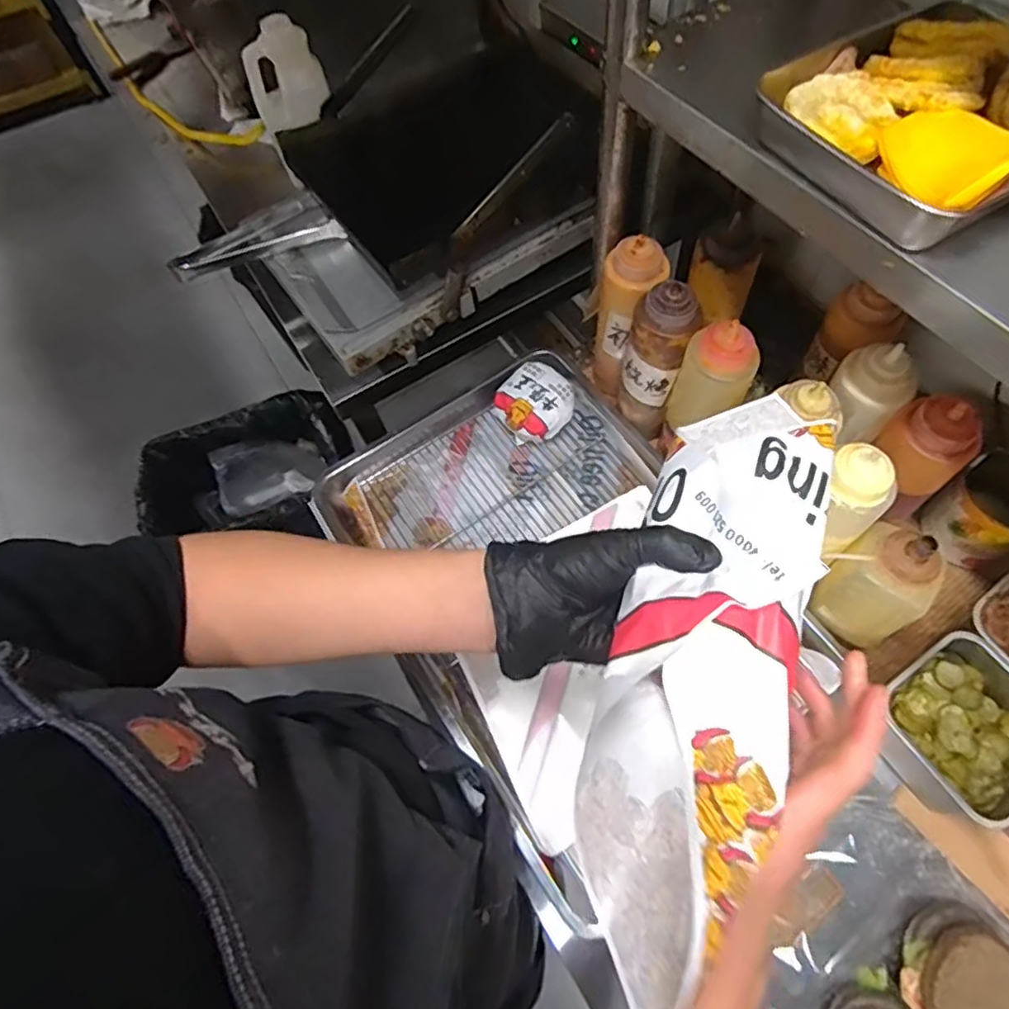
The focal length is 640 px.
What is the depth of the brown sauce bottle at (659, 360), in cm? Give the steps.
Opposite edges: (682, 282), (627, 421)
Actual size ≈ 18.1 cm
Size in the image = √((682 − 627)² + (421 − 282)²) = 149 px
Distance = focal length × actual size ÷ size in the image = 640 × 18.1 ÷ 149 = 77.7 cm
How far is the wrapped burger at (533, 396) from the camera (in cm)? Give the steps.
Opposite edges: (508, 430), (563, 375)
Actual size ≈ 10.6 cm
Size in the image = √((563 − 508)² + (430 − 375)²) = 78 px
Distance = focal length × actual size ÷ size in the image = 640 × 10.6 ÷ 78 = 87.0 cm
